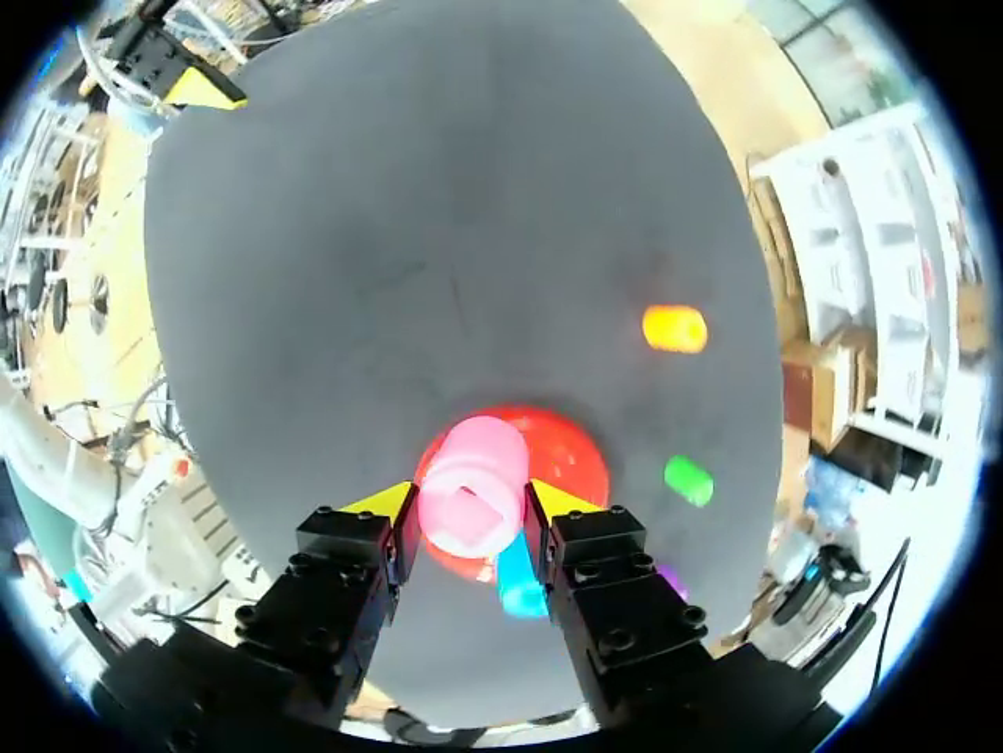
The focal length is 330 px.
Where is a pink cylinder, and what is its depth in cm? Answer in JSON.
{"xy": [472, 498], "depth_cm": 10.0}
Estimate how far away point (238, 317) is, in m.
0.240
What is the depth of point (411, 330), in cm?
24.7
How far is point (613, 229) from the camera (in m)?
0.238
